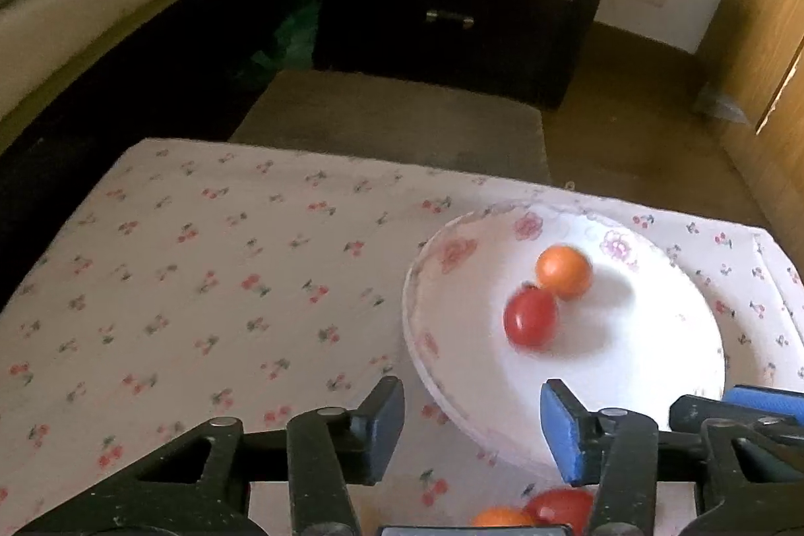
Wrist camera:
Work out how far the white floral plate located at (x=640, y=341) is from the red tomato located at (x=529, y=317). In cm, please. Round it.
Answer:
about 8 cm
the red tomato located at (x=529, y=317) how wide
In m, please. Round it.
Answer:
about 0.03 m
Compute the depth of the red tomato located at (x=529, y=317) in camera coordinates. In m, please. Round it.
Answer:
about 0.26 m
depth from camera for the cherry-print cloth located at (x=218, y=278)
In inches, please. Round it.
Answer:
about 11 in
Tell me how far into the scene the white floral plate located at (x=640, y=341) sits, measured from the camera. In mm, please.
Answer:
about 295 mm
